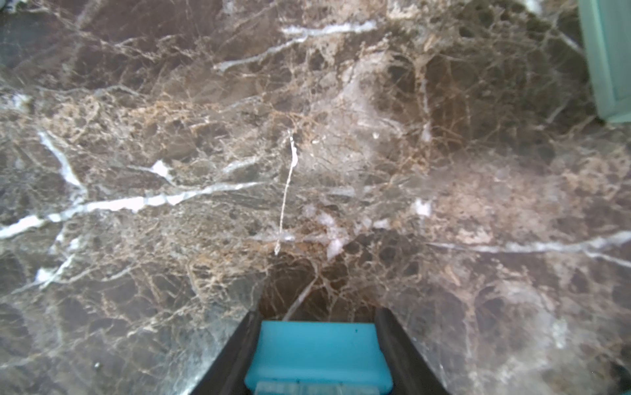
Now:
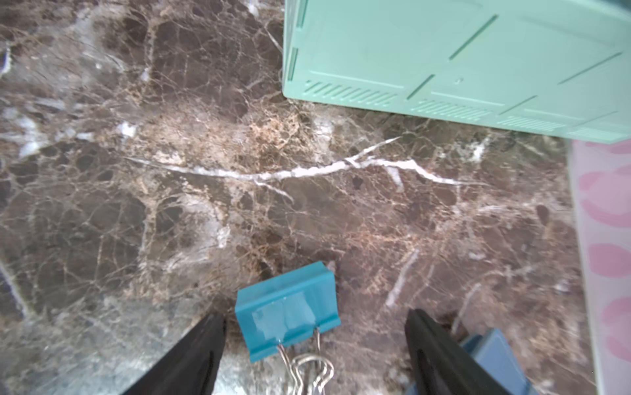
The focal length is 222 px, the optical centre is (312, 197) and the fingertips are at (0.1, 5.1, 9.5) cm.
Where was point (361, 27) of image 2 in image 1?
out of view
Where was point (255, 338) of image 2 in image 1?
out of view
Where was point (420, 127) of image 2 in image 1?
out of view
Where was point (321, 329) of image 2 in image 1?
out of view
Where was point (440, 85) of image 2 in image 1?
out of view
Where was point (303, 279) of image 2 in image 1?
out of view
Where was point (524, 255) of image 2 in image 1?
out of view
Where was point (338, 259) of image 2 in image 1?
out of view
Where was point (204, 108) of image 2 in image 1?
[501, 161]
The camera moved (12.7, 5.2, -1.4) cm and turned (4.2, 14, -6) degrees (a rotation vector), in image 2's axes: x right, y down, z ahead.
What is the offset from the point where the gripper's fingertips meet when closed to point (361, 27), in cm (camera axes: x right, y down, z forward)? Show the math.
Same point in image 1: out of view, so can't triangulate
Depth by eye ≈ 9.7 cm
Right of the camera ≈ 2.1 cm
Down from the camera ≈ -7.0 cm
From the fingertips = (right, down, depth) - fingertips = (2.1, -7.0, 9.7) - (0.1, 5.1, 9.5) = (2.0, -12.1, 0.2) cm
Would the fingertips close on that exact spot? no
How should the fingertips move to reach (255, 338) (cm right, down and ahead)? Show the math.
Same point in image 1: out of view, so can't triangulate
Depth by eye ≈ 11.0 cm
Right of the camera ≈ -2.8 cm
Down from the camera ≈ 6.5 cm
From the fingertips = (right, down, depth) - fingertips = (-2.8, 6.5, 11.0) - (0.1, 5.1, 9.5) = (-2.9, 1.4, 1.5) cm
Would the fingertips close on that exact spot? no
